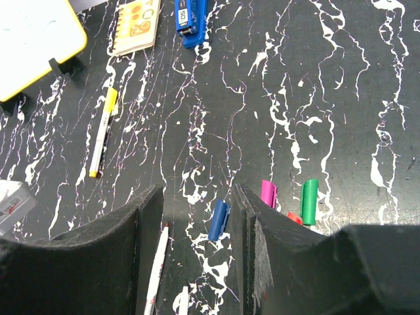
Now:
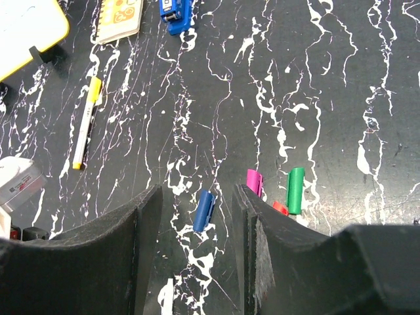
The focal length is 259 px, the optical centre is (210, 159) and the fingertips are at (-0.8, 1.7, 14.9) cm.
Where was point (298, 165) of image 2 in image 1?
[312, 177]
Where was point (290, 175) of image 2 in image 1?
[304, 186]
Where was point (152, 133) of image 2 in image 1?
[167, 143]
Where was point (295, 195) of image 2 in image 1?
[309, 206]
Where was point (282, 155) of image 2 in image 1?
[296, 167]
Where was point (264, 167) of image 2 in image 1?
[278, 178]
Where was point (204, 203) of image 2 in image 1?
[219, 213]
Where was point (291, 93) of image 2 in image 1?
[304, 106]
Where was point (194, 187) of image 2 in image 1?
[209, 196]
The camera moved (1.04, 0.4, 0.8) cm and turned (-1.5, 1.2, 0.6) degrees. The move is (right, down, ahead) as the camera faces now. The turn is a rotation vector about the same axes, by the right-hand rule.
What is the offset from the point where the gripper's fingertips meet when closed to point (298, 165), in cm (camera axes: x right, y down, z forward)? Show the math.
In image 1: (312, 177)
Lens distortion: small
Without the rotation = (312, 177) rotated by (1.5, -1.2, -0.6) degrees = (306, 169)
Shift in x = 306 - 298 = 8 px, too small to triangulate
Depth by eye ≈ 24.5 cm
Right of the camera = (x - centre x) * depth / focal length = (298 - 210) * 24.5 / 259 = 8.3 cm
Down from the camera = (y - centre y) * depth / focal length = (165 - 159) * 24.5 / 259 = 0.6 cm
Offset = (right, down, depth) - fingertips = (8.3, 0.6, 24.5) - (-0.8, 1.7, 14.9) = (9.1, -1.1, 9.6) cm
Between the fingers? no
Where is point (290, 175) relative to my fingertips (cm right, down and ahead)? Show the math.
In image 1: (304, 186)
Lens distortion: small
Without the rotation = (304, 186) rotated by (1.5, -1.2, -0.6) degrees = (298, 178)
Shift in x = 298 - 290 = 8 px, too small to triangulate
Depth by eye ≈ 23.7 cm
Right of the camera = (x - centre x) * depth / focal length = (290 - 210) * 23.7 / 259 = 7.3 cm
Down from the camera = (y - centre y) * depth / focal length = (175 - 159) * 23.7 / 259 = 1.5 cm
Offset = (right, down, depth) - fingertips = (7.3, 1.5, 23.7) - (-0.8, 1.7, 14.9) = (8.1, -0.2, 8.8) cm
Between the fingers? no
